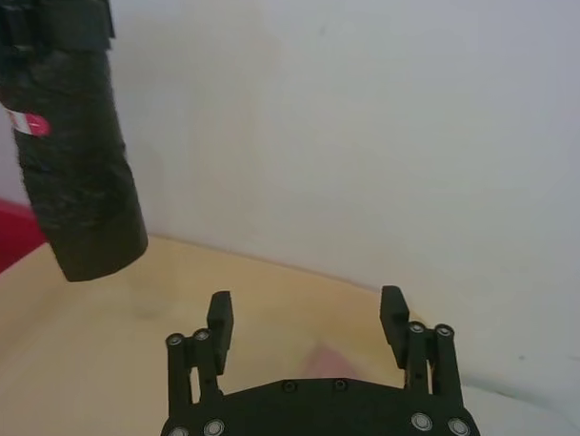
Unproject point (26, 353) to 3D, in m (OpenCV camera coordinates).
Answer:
(-0.223, 0.114, 0.315)

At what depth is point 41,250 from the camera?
330 mm

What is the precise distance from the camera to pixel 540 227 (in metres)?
0.266

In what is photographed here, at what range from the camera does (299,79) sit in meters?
0.267

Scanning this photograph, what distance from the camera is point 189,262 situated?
357mm

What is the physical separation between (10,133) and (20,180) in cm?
5.5

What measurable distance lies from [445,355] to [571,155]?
0.178m

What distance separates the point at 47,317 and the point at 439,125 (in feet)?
1.210

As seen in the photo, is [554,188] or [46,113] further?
[554,188]

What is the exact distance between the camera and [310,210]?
32.4 centimetres

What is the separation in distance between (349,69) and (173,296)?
0.267 metres

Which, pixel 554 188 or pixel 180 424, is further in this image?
pixel 554 188

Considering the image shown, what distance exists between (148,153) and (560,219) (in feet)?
1.100

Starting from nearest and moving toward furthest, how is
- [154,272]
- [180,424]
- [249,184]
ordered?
[180,424] < [249,184] < [154,272]

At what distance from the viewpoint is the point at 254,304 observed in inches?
14.28

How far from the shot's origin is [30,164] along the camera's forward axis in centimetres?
16.7

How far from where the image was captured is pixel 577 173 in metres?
0.239

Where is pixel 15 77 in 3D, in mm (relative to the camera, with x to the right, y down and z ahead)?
(-108, -55, 146)

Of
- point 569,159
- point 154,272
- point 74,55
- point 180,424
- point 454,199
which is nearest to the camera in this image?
point 180,424

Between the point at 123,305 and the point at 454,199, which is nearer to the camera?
the point at 454,199

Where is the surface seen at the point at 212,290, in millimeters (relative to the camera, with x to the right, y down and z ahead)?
(-75, 70, 365)

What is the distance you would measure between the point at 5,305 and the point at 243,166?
8.80 inches

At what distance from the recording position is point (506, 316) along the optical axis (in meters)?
0.315
